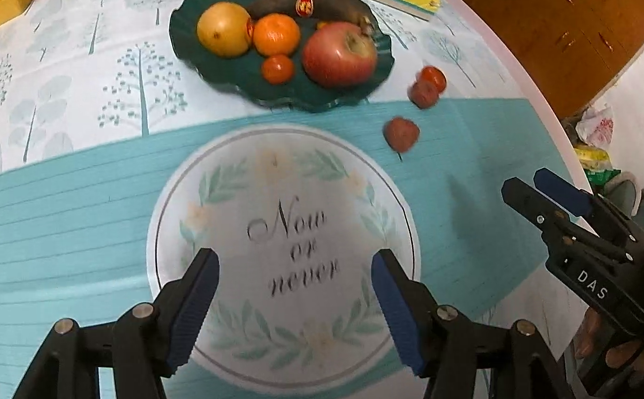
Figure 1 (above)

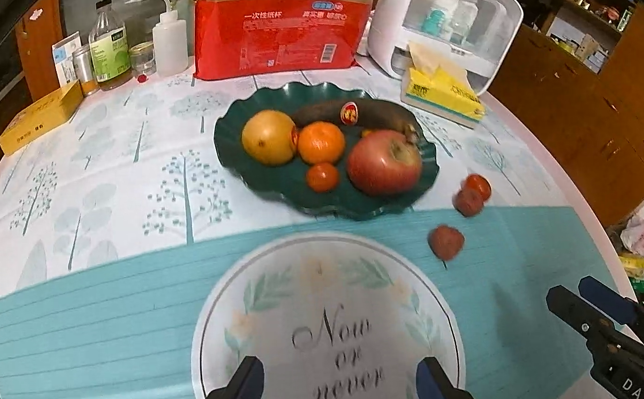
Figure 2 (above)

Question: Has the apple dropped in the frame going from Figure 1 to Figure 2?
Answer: yes

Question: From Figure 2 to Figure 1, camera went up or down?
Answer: down

